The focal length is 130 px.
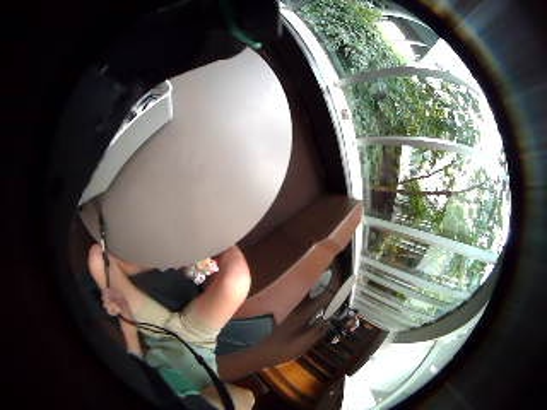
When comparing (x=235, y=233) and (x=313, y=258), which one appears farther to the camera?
(x=313, y=258)

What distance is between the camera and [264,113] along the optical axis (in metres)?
0.425

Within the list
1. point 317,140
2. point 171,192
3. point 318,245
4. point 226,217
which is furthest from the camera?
point 317,140

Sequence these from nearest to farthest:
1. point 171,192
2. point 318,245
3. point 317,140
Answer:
point 171,192
point 318,245
point 317,140

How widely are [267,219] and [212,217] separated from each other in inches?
26.42

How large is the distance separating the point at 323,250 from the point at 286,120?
88.0cm

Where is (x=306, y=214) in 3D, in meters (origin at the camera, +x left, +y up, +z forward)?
(-0.265, -0.154, 1.156)

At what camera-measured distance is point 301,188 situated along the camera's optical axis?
122.2 cm

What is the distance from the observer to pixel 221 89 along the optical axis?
1.034 feet

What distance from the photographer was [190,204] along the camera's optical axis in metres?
0.343

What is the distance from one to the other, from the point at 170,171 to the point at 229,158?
0.612 feet

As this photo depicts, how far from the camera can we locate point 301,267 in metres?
0.772

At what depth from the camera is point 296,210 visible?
1222 mm

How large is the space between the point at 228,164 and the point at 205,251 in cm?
30.8

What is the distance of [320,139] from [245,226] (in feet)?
3.700

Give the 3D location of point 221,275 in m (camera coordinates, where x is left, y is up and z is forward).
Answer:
(0.195, -0.272, 0.381)

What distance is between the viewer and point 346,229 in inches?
39.19

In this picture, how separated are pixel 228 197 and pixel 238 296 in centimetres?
34.4

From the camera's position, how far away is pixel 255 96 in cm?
38.8

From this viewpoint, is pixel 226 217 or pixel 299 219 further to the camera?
pixel 299 219

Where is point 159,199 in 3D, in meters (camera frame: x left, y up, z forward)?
(0.335, -0.004, 0.284)

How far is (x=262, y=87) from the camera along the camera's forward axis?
0.392 meters

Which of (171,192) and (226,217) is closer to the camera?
(171,192)
